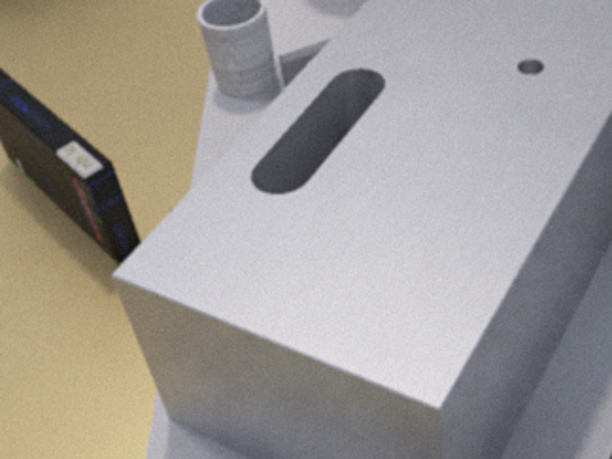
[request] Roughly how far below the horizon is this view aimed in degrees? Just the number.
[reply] 44
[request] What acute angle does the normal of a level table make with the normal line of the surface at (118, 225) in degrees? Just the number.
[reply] 90
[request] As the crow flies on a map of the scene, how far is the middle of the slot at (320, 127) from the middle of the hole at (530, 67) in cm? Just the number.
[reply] 7.4
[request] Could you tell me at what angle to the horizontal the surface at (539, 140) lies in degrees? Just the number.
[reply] 0
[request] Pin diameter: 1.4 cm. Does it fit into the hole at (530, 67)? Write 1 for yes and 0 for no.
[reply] 0
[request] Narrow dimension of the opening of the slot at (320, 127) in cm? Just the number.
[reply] 2.0
